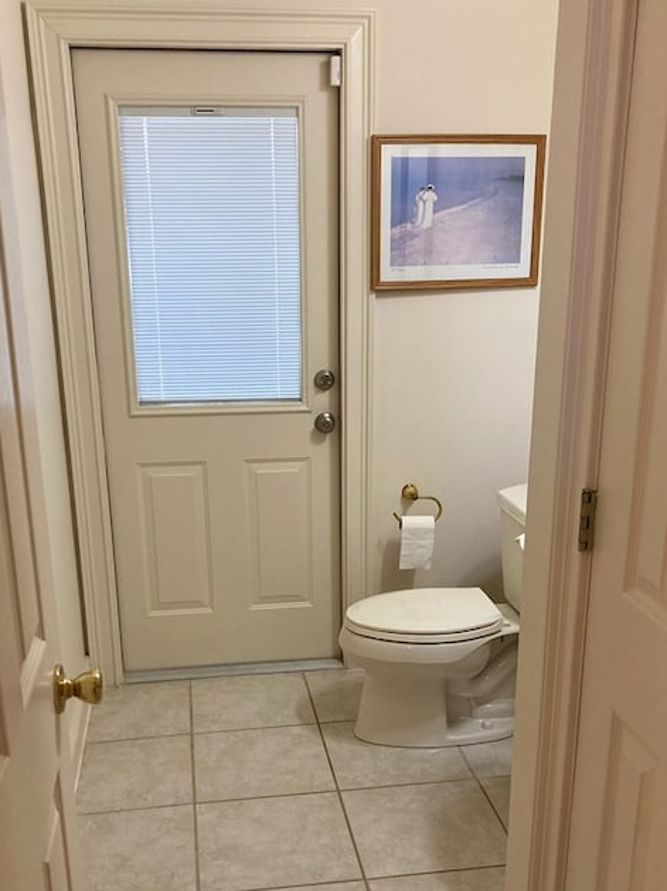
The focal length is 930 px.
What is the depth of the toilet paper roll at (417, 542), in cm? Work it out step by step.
Endpoints: (418, 515), (416, 571)
Physical size ≈ 19.1 cm
Apparent size = √((418 − 416)² + (571 − 515)²) = 56 px
Depth = focal length × physical size / apparent size = 930 × 19.1 / 56 = 317.2 cm
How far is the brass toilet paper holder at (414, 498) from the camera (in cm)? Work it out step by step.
Endpoints: (393, 512), (442, 512)
Physical size ≈ 17.5 cm
Apparent size = 442 − 393 = 49 px
Depth = focal length × physical size / apparent size = 930 × 17.5 / 49 = 332.1 cm
